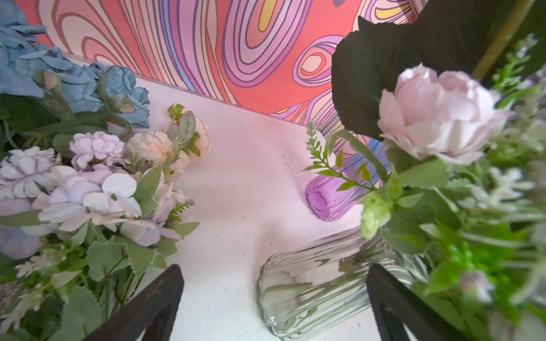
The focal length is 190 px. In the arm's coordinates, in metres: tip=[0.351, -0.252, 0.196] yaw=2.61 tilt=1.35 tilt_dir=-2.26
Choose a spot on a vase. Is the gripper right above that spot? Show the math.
Vase: pixel (328, 203)
Where the gripper would land: (168, 340)
Gap right in the image: about 0.240 m
Gap up in the image: about 0.233 m
Image right, in the arm's axes = (cos(yaw), sin(yaw)) = (cos(2.61), sin(2.61)) = (-0.862, 0.507)
Image up, in the arm's axes = (-sin(yaw), cos(yaw)) = (-0.507, -0.862)
Move = gap right * image right + gap up * image up = 0.240 * (-0.862, 0.507) + 0.233 * (-0.507, -0.862) = (-0.325, -0.079) m
Target = tip + move = (0.351, -0.252) + (-0.325, -0.079) = (0.026, -0.331) m
Length of the move = sqrt((-0.325)^2 + (-0.079)^2) = 0.334 m
Lined up (within 0.02 m)? 0.334 >= 0.02, so no
